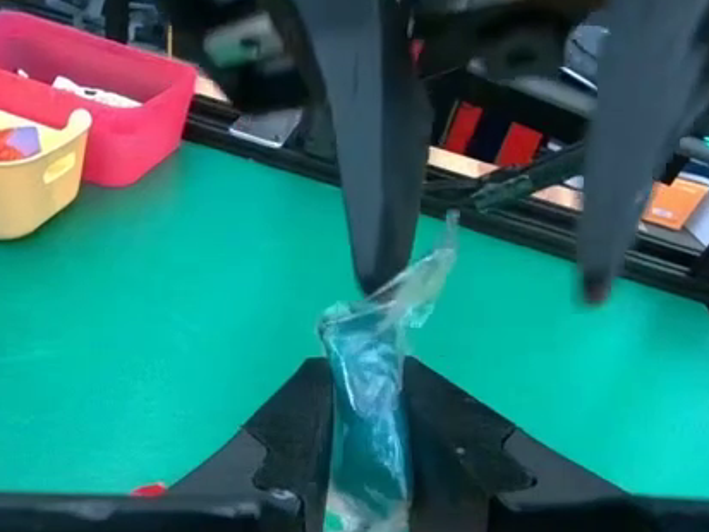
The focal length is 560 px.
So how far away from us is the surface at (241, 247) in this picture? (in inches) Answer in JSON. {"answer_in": 15.2}
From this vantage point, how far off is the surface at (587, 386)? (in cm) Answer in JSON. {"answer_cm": 37.3}
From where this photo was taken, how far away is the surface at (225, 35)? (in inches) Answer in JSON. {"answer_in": 6.1}
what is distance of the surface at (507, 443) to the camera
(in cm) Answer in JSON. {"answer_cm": 7.1}
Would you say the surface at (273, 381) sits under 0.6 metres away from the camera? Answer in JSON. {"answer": true}
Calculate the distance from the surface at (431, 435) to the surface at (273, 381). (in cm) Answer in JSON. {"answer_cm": 22.9}
